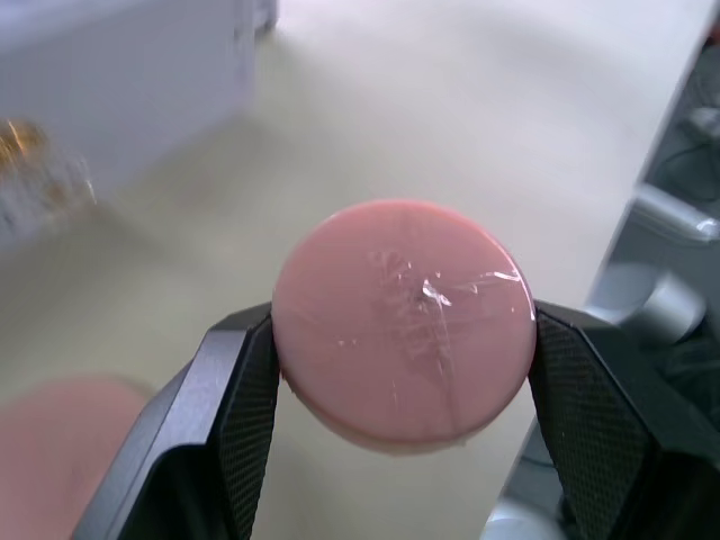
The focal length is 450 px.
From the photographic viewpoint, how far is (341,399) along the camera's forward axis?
3.32 inches

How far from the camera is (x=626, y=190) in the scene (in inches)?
9.62

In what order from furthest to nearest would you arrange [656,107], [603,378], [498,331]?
[656,107] > [498,331] > [603,378]

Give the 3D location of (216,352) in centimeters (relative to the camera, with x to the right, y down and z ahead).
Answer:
(-2.5, 1.5, 7.6)

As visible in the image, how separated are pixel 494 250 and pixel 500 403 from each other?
32 millimetres

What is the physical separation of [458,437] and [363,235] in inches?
1.77

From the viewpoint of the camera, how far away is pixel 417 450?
0.275ft

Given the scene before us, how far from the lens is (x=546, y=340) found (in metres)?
0.090

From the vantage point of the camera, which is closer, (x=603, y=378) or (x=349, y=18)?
(x=603, y=378)

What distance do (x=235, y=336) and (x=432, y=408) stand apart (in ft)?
0.128

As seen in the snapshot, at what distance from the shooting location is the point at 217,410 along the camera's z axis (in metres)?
0.063

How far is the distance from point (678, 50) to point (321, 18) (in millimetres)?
273

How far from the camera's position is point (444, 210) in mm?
101

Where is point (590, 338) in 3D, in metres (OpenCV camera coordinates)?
(0.039, 0.012, 0.075)

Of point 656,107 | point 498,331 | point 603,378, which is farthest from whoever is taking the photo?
point 656,107

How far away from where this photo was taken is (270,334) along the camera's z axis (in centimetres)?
9.3

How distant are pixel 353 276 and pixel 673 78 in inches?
13.44

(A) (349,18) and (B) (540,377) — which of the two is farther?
(A) (349,18)

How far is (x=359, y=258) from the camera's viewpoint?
0.095 meters

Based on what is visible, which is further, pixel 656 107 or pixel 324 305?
pixel 656 107

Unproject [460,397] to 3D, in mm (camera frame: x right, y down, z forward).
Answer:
(19, 25, 84)

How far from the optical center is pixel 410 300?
0.299 feet

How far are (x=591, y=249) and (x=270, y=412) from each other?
0.186 meters
